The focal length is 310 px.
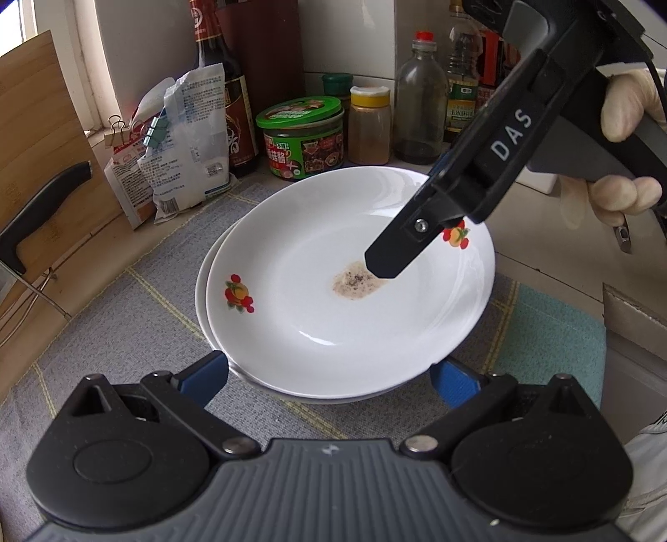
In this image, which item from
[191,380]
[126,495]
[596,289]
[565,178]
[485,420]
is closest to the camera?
[126,495]

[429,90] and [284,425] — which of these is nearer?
[284,425]

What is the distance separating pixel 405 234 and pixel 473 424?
0.252 ft

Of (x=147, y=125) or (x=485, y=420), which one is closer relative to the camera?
(x=485, y=420)

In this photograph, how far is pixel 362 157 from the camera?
1.211ft

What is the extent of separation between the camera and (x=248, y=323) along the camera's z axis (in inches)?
7.20

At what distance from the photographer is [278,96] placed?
1.188 ft

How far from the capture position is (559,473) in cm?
4.0

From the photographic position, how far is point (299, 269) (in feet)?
0.71

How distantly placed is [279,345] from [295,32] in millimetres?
397

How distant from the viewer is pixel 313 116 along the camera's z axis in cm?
29.5

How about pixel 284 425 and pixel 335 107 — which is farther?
pixel 335 107

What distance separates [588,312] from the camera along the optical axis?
202 mm

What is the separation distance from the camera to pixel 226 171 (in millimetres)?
326

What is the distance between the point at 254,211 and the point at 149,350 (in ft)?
0.44

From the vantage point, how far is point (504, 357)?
0.610 ft

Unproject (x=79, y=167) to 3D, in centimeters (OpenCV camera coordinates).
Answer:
(-23.1, -10.3, 20.3)

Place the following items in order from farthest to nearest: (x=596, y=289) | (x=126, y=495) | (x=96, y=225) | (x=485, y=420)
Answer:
(x=96, y=225)
(x=596, y=289)
(x=485, y=420)
(x=126, y=495)

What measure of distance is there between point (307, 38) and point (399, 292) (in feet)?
1.29

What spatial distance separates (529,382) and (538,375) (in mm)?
11

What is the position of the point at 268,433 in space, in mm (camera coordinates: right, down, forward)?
(-36, 91, 165)

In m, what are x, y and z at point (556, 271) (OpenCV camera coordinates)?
(0.214, -0.008, 0.237)

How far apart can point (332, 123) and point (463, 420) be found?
323 mm
